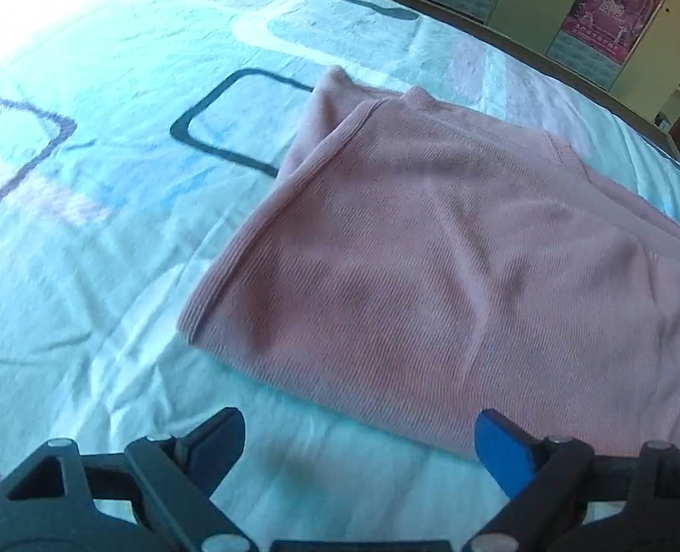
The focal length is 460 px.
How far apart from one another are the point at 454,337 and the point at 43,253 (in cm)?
20.2

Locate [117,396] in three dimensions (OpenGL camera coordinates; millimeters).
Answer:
(-87, -45, -158)

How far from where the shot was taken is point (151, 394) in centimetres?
16.2

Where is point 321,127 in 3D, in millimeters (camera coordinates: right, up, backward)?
(-12, 92, -270)

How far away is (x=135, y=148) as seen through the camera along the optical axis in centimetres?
24.2

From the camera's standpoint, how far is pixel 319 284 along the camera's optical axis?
0.204 m

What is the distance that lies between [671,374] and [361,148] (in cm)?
22.9

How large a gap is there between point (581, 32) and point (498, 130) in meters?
2.226

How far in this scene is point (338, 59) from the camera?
1.170ft

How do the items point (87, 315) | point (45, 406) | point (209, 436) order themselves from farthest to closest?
point (87, 315)
point (45, 406)
point (209, 436)

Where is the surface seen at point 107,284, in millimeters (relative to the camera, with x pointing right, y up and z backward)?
(-105, -2, -186)

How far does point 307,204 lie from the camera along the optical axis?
22.3 centimetres

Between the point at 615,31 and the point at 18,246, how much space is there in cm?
258.4

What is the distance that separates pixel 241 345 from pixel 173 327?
0.033 m

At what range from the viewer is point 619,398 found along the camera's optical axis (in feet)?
0.669

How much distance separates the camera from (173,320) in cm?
18.4

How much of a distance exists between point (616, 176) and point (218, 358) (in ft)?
1.257

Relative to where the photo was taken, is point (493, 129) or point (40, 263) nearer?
point (40, 263)

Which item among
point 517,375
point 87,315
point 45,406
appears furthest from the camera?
point 517,375

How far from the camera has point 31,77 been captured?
262 millimetres

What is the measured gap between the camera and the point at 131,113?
0.854 ft

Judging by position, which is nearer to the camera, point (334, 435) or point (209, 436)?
point (209, 436)

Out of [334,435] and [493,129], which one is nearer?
[334,435]
